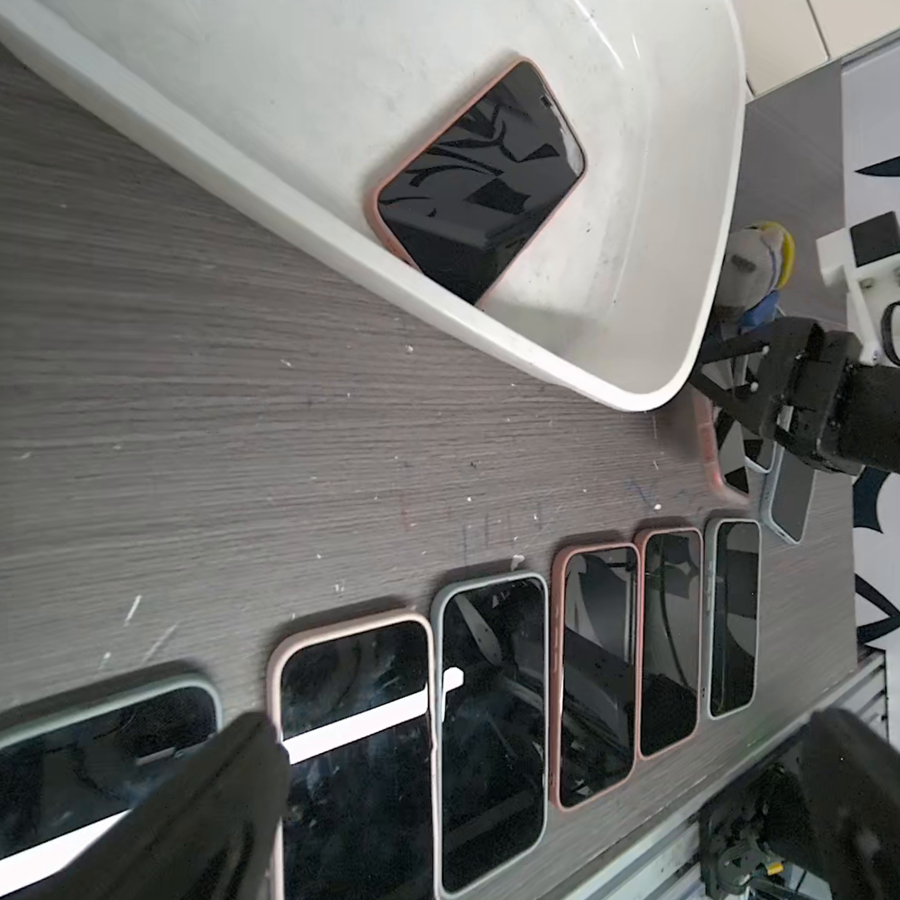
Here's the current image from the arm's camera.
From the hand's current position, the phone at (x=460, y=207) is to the left.
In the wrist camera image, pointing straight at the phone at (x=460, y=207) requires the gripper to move up.
